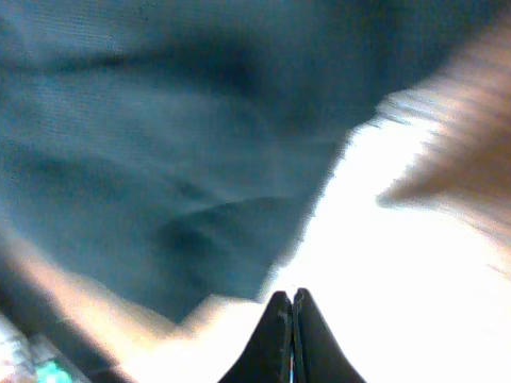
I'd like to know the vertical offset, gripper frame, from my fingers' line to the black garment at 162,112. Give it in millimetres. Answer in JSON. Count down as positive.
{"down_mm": -43}
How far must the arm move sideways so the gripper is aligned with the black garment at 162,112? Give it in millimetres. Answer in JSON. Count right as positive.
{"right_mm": -50}
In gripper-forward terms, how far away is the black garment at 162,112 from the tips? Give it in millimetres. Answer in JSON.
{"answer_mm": 61}
